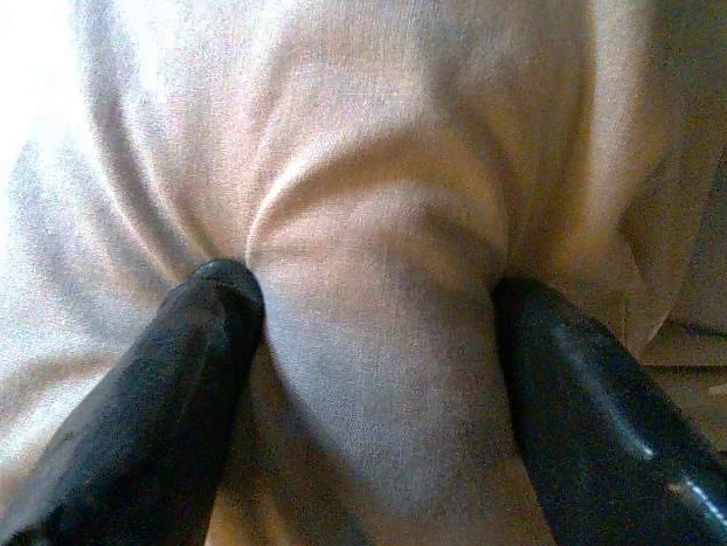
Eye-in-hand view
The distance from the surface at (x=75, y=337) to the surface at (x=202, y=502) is 4.9 cm.
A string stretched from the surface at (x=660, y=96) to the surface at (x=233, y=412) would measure 9.3 cm.
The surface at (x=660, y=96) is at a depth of 8.2 cm.
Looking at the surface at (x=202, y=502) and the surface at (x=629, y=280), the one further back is the surface at (x=629, y=280).
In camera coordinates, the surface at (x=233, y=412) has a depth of 8.1 cm.
